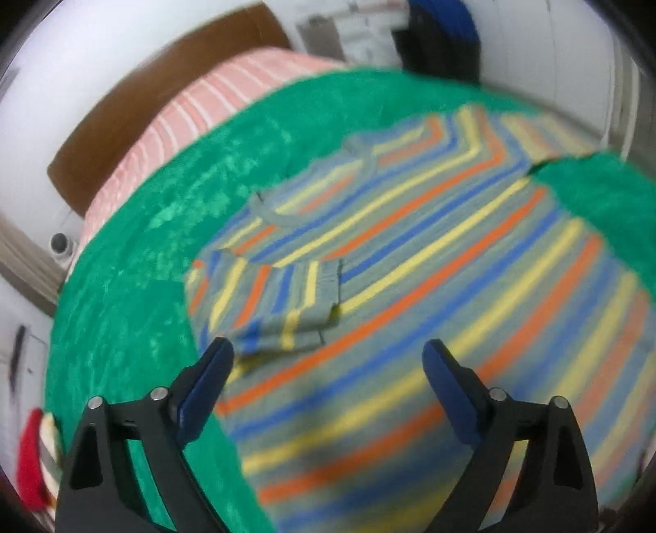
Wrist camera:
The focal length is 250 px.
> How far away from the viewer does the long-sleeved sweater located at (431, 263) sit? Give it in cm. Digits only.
18.9
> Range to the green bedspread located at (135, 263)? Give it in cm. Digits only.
37.6
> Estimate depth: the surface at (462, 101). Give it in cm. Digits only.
31.1
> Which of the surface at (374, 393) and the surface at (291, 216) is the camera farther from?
surface at (291, 216)
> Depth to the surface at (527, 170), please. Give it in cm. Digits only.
19.8
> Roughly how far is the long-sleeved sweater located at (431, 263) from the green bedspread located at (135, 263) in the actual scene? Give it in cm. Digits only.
47.2
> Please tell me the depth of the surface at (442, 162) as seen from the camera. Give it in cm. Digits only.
25.1
